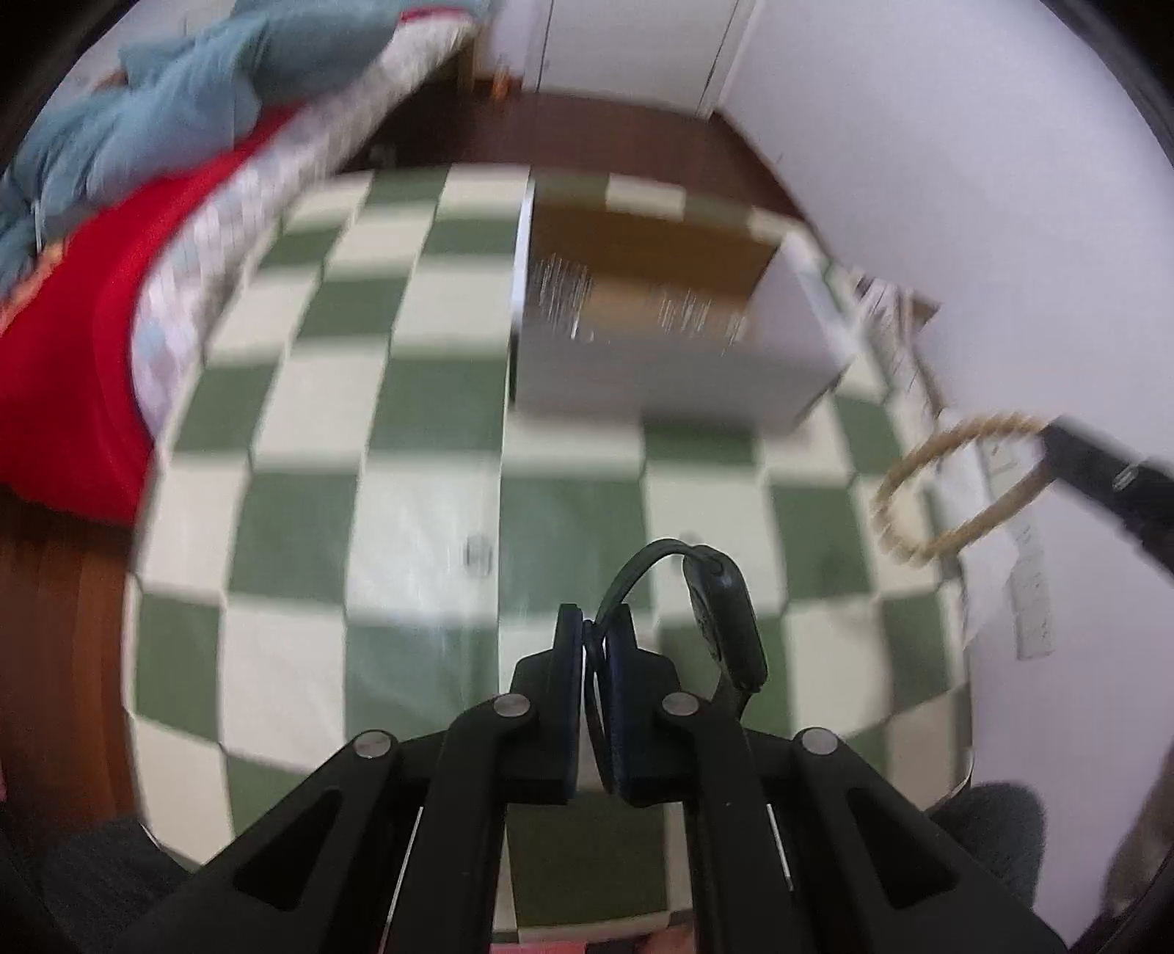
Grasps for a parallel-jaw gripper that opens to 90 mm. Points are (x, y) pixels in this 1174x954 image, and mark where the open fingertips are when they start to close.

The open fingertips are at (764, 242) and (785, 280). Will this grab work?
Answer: No

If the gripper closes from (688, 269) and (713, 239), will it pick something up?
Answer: Yes

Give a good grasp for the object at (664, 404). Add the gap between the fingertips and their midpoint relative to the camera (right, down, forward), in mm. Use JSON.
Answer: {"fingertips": [[478, 292], [557, 299]], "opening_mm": 43, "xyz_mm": [-39, -110, 225]}

